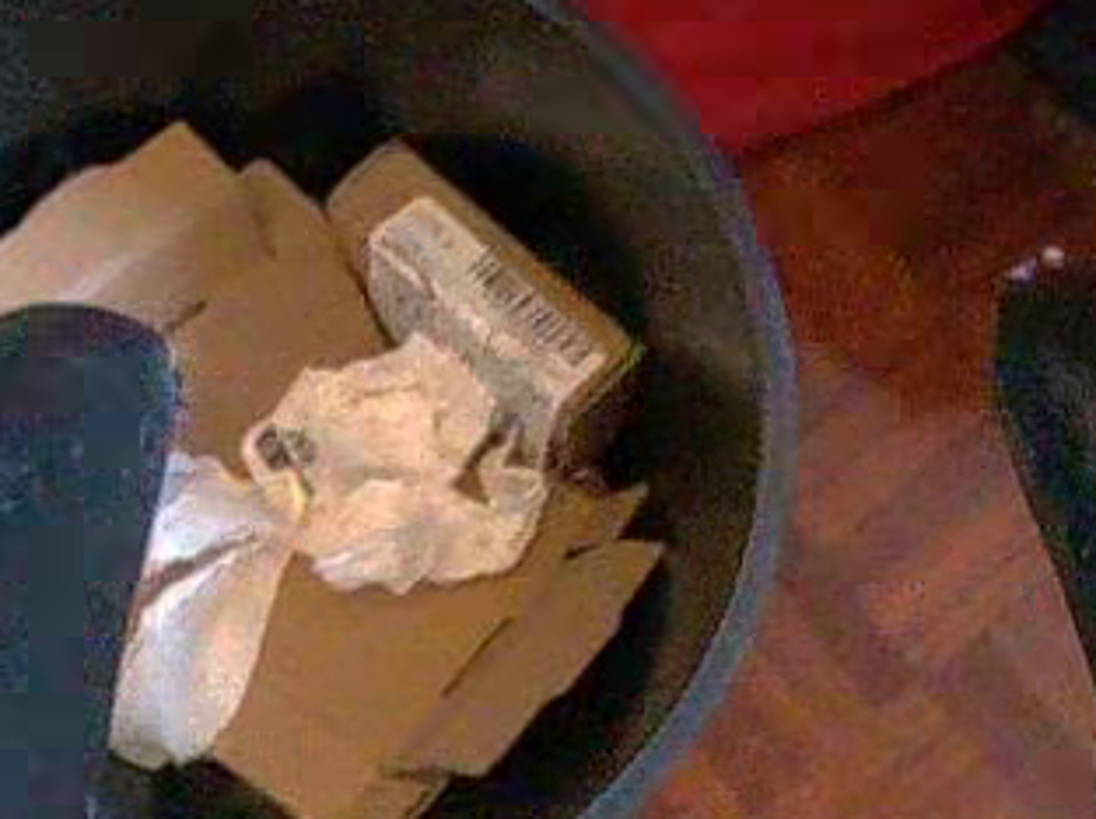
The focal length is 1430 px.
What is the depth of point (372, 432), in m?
0.523
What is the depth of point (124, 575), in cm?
9.1
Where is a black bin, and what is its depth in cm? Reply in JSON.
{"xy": [243, 439], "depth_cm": 51.2}
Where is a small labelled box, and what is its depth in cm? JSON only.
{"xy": [491, 313], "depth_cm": 51.5}
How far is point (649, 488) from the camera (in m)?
0.494
